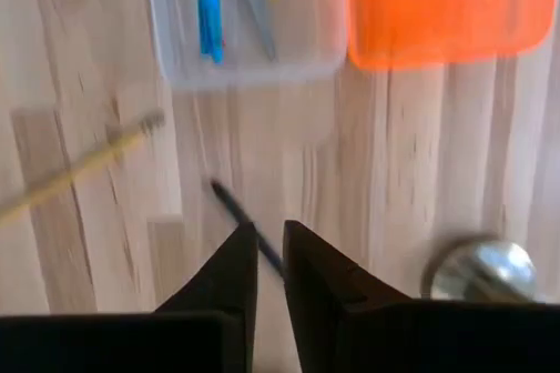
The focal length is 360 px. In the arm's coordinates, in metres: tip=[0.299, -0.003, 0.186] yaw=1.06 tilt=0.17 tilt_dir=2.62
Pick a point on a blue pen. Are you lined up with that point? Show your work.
Blue pen: at (210, 4)
Spot straight below the gripper: (245, 152)
Gap right in the picture ~ -0.027 m
Gap up in the picture ~ 0.112 m
Picture right, in the arm's axes = (cos(yaw), sin(yaw)) = (cos(1.06), sin(1.06)) = (0.489, 0.872)
Picture up, in the arm's axes = (-sin(yaw), cos(yaw)) = (-0.872, 0.489)
Move = gap right * picture right + gap up * picture up = -0.027 * (0.489, 0.872) + 0.112 * (-0.872, 0.489) = (-0.111, 0.031) m
New position = tip + move = (0.299, -0.003) + (-0.111, 0.031) = (0.188, 0.028) m
Distance to move = sqrt((-0.111)**2 + 0.031**2) = 0.115 m
Lined up (within 0.02 m)? 0.115 >= 0.02, so no
